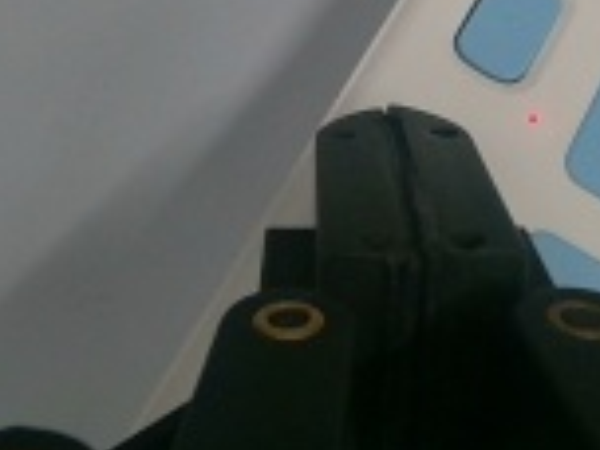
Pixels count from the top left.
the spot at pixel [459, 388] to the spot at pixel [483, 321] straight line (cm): 0.7
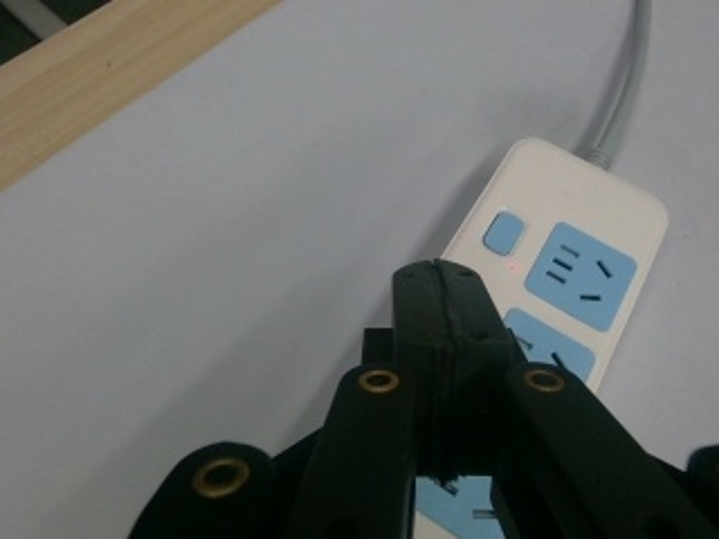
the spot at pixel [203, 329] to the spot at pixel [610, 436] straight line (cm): 17.5
